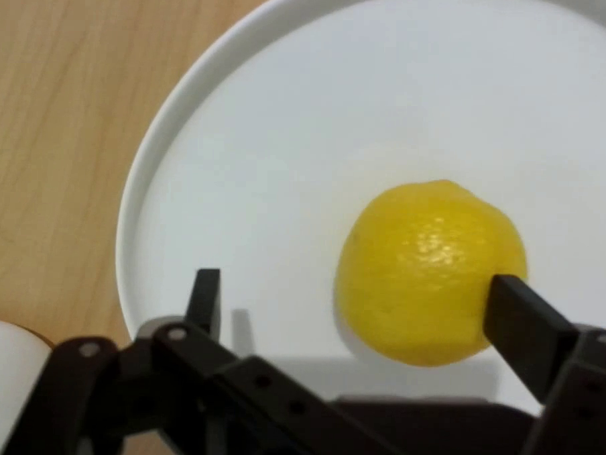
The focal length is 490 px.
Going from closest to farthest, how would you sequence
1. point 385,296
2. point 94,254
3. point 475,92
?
1. point 385,296
2. point 475,92
3. point 94,254

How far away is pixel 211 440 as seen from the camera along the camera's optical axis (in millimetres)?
95

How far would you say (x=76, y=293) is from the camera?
227 millimetres

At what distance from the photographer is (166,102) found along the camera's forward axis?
17.6cm

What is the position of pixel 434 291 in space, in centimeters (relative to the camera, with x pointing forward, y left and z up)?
(16.7, -4.4, -2.1)

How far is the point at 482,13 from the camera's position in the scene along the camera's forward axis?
18.3 centimetres

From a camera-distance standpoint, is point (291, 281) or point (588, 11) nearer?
point (588, 11)

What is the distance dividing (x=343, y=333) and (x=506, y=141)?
0.113 meters

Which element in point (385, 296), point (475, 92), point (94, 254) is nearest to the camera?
point (385, 296)

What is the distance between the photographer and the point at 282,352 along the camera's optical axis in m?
0.242

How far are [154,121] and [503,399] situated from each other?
220mm

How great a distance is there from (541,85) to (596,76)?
2.0 cm

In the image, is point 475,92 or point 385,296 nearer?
point 385,296

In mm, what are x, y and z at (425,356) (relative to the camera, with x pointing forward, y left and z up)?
(179, -44, -46)

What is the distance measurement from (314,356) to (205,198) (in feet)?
0.322

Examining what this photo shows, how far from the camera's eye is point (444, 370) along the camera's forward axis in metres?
0.253

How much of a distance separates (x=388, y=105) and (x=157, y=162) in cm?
9.4

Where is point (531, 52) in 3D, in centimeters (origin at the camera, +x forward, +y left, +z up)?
(19.1, -8.5, 6.6)

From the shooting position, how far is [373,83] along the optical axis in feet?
0.628

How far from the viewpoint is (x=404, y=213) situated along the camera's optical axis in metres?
0.175

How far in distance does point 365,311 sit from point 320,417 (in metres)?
0.099

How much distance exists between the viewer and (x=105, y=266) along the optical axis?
0.222 meters

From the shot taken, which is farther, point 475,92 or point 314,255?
point 314,255
